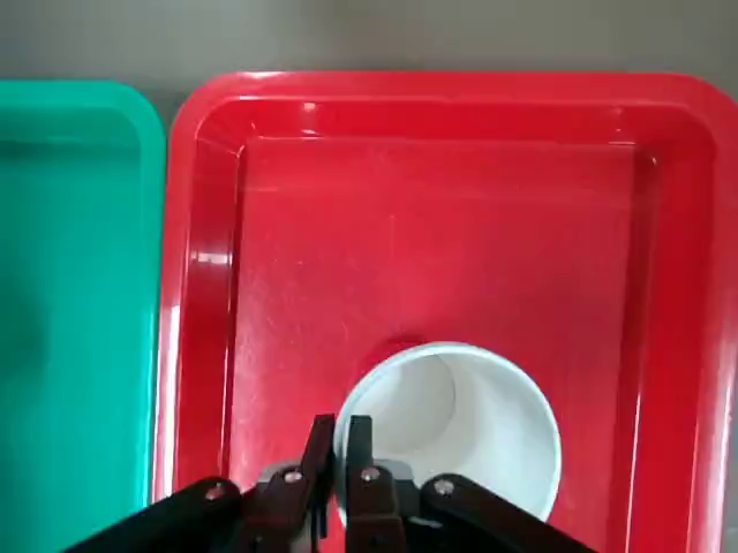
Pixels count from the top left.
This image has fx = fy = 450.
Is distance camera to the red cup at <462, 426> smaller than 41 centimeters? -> yes
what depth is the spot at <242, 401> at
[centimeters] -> 24.7 centimeters
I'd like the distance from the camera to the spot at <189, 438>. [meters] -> 0.229 meters
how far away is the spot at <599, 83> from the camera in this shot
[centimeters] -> 19.0 centimeters
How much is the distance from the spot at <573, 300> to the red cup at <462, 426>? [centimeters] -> 8.9 centimeters
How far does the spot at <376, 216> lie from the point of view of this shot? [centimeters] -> 23.5 centimeters
